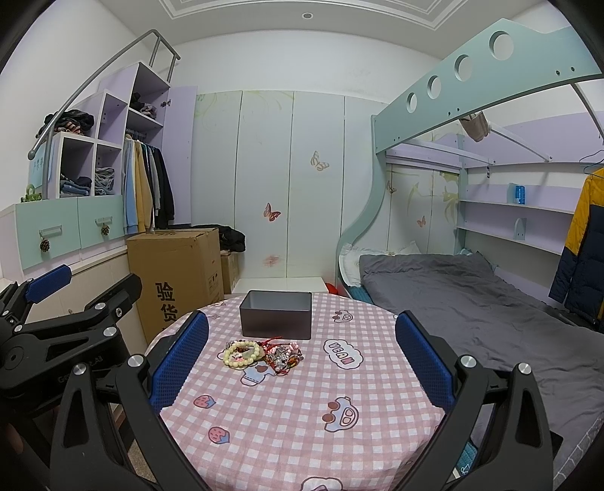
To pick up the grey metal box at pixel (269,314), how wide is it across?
0.138 m.

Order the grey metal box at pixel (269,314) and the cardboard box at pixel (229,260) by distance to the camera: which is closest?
The grey metal box.

